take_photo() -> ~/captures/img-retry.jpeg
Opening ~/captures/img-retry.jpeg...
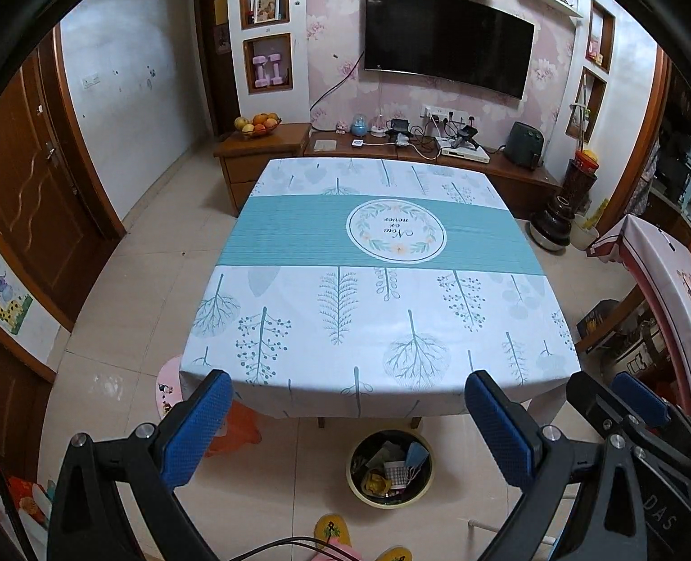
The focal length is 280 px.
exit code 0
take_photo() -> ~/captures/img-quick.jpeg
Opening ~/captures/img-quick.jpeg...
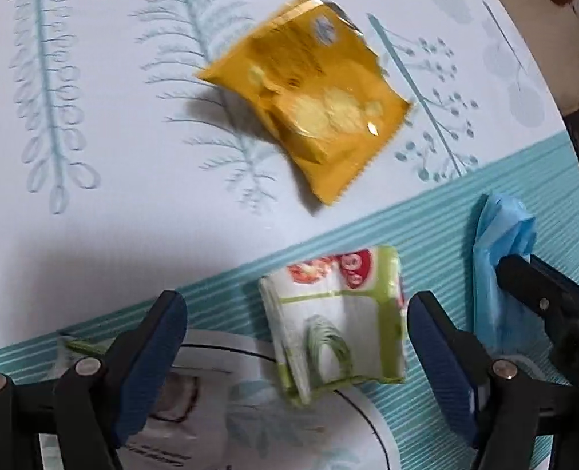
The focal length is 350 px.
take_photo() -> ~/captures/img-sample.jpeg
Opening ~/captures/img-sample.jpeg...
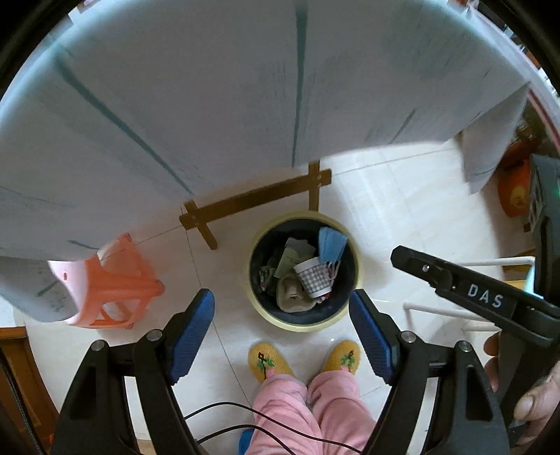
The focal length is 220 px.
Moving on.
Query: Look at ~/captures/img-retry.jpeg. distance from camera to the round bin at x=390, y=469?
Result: 624 mm.
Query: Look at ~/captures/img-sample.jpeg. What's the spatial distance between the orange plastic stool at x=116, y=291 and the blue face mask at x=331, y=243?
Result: Estimated: 528 mm.
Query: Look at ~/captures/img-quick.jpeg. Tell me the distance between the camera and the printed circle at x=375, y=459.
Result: The depth is 147 mm.
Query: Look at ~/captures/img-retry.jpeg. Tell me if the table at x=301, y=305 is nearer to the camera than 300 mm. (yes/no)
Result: no
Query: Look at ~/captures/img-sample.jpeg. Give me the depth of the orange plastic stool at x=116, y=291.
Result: Estimated at 409 mm.
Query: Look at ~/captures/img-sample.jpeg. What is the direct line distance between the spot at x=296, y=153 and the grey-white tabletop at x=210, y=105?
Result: Roughly 85 mm in a straight line.
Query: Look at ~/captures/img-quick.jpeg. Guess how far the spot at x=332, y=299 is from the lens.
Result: 141 mm, roughly.
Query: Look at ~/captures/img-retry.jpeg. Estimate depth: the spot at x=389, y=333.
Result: Somewhere near 386 mm.
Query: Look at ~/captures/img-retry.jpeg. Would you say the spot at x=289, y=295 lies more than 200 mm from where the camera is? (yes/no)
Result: yes
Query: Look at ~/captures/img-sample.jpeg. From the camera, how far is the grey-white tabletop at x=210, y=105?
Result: Around 82 mm.
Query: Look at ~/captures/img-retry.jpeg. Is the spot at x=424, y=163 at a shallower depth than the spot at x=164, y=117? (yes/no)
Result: yes
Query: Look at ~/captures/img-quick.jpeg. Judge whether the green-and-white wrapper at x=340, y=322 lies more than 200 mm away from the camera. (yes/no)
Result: no
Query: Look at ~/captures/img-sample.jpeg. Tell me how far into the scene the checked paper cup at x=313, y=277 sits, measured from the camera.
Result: It's about 457 mm away.
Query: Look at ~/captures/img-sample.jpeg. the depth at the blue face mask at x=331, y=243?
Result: Roughly 436 mm.
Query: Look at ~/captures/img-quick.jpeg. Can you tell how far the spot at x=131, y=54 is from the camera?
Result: 141 mm, roughly.
